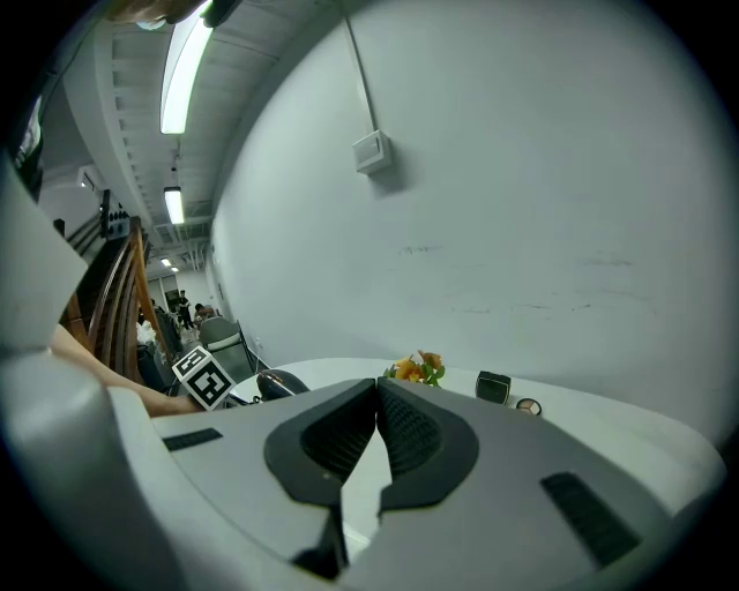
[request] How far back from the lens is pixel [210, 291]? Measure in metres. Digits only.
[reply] 3.399
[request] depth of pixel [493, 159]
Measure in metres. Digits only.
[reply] 0.254
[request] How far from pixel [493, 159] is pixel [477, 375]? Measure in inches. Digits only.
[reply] 18.9
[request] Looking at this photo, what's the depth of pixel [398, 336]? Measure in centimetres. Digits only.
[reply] 50.3
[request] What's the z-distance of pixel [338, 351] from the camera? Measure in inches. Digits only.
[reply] 27.9
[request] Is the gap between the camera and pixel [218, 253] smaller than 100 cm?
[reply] no
